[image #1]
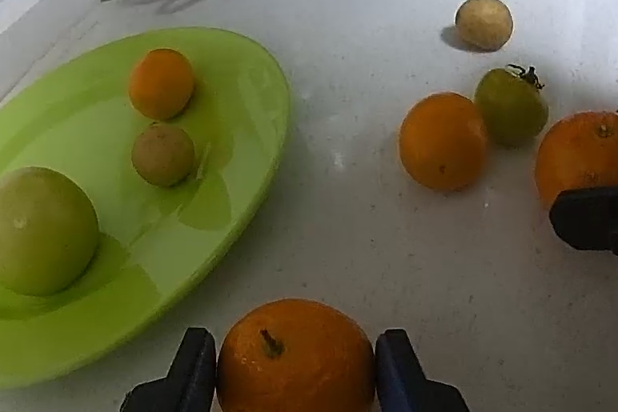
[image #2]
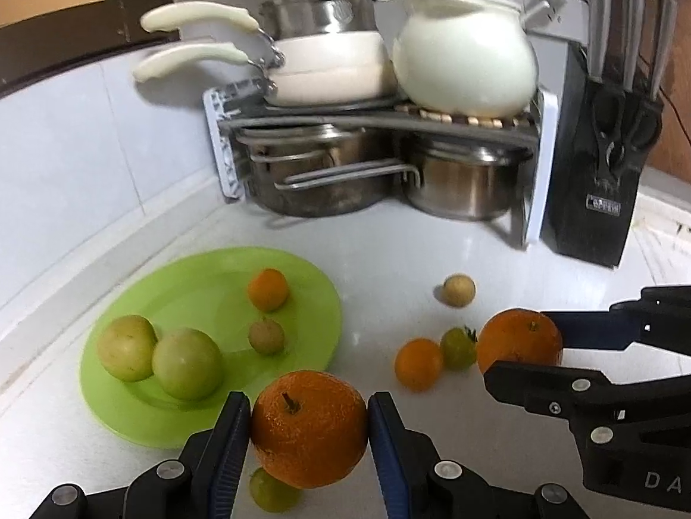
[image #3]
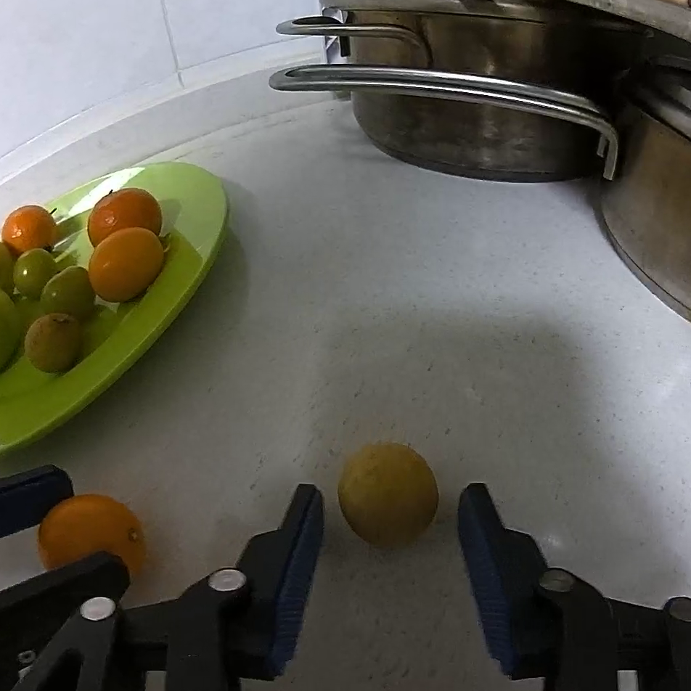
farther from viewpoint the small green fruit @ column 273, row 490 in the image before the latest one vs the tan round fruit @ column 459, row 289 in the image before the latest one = tan round fruit
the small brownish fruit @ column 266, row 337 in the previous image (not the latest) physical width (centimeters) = 2.7
